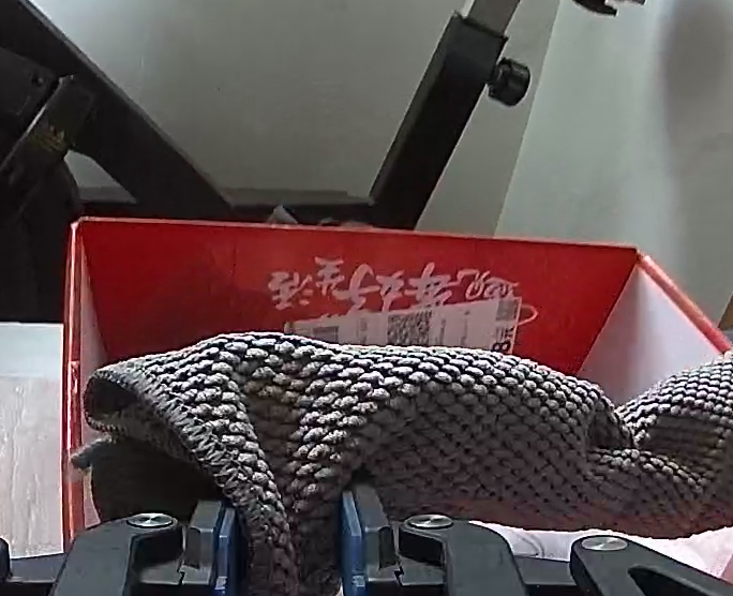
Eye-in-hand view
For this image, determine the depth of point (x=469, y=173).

1265 mm

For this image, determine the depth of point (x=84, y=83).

761 mm

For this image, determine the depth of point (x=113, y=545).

93 mm

